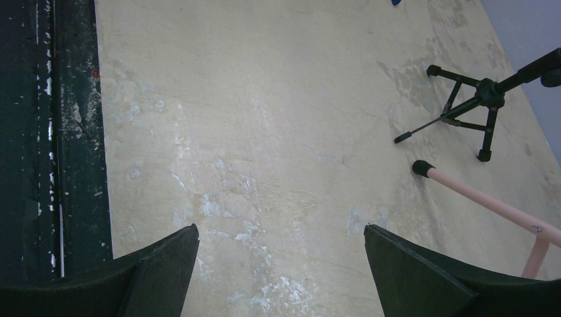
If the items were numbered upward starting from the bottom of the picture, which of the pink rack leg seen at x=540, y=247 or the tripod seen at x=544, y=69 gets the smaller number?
the pink rack leg
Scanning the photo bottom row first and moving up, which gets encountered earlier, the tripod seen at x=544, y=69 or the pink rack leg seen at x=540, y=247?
the pink rack leg
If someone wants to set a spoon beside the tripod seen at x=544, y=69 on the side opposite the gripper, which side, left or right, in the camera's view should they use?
right
